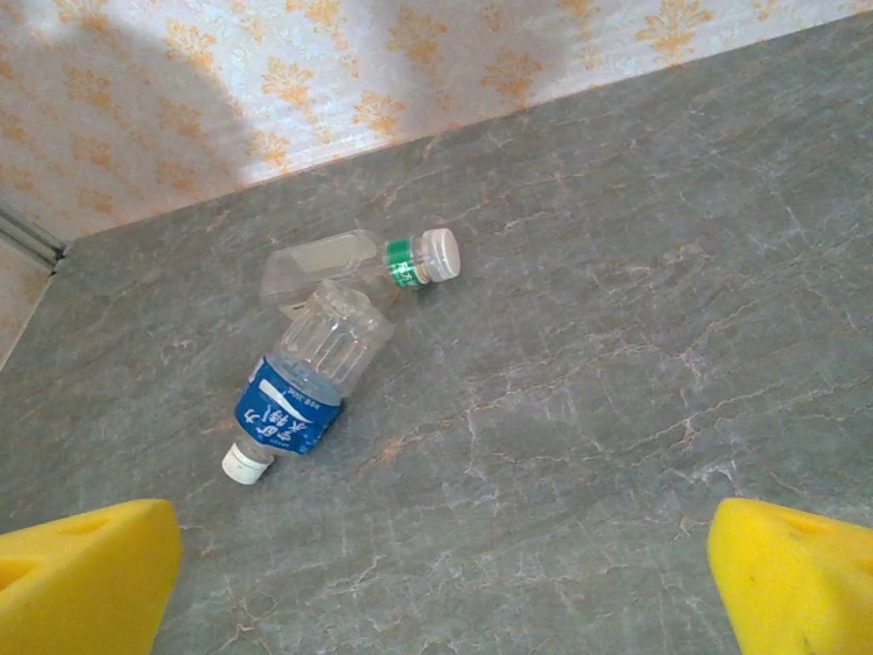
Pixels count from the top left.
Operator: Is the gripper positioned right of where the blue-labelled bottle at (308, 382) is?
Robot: yes
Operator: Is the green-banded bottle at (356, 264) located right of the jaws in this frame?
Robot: no
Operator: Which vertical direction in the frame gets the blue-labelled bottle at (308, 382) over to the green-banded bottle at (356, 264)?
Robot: up
